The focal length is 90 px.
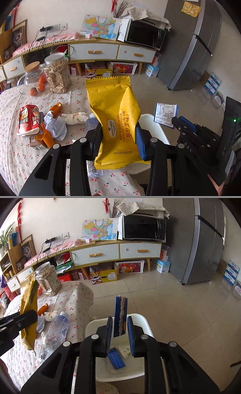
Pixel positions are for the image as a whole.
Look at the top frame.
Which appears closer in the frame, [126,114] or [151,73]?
[126,114]

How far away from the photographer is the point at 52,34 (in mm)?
573

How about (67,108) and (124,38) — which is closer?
(67,108)

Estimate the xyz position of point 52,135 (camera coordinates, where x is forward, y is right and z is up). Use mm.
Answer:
(188, -179, -96)

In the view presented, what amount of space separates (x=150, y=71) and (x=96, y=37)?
2.725 ft

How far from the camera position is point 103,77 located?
3.078ft

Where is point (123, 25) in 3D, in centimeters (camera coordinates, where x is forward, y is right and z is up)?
(69.8, 5.3, 72.9)

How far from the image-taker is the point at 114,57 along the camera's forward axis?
2.936 ft

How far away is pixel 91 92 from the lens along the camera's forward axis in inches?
4.33

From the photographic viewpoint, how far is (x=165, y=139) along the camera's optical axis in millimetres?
336

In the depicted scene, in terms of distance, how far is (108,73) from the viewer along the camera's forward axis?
3.042ft

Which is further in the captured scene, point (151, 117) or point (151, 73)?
point (151, 73)

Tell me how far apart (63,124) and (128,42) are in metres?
0.90

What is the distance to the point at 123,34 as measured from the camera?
73.9cm

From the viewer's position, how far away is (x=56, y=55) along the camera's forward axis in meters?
0.27

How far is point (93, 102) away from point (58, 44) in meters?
0.85

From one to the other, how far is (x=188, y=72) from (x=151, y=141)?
1.25 metres
